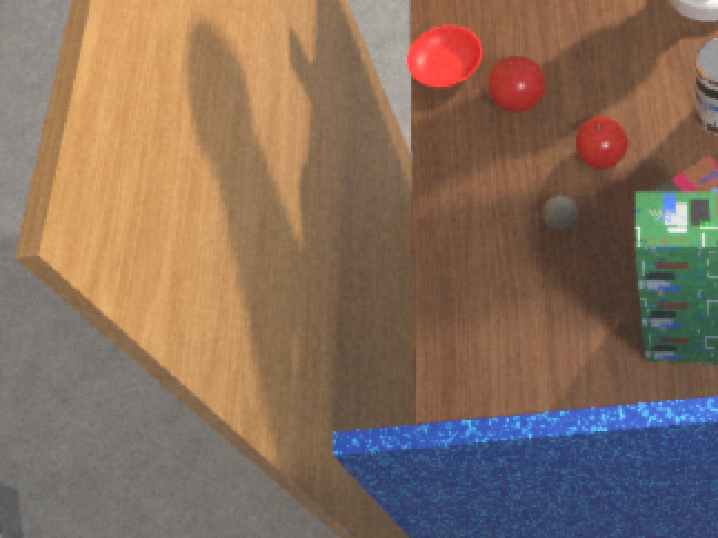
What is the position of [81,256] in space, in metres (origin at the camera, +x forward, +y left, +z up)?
(0.926, 0.230, 0.012)

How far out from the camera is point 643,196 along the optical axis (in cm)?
97.8

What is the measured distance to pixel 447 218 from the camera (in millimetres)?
1355

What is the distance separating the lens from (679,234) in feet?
3.12

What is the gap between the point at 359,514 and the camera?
5.598ft

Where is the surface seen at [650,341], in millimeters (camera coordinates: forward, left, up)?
(1150, -313, -78)

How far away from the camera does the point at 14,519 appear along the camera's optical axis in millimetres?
2332

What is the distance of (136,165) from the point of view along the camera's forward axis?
1.04 meters

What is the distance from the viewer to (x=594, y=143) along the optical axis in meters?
1.28

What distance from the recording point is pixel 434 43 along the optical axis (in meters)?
1.47

